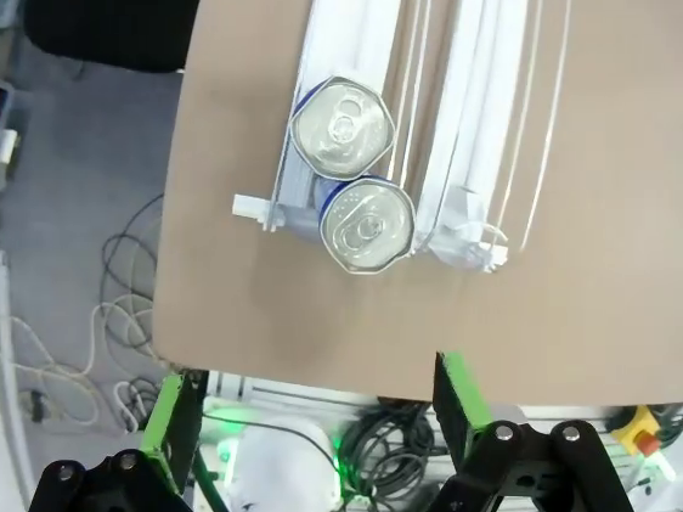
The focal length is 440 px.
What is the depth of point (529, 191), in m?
0.364
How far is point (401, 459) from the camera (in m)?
0.564
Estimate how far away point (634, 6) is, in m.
0.315
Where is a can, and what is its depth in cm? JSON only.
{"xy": [340, 125], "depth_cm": 21.5}
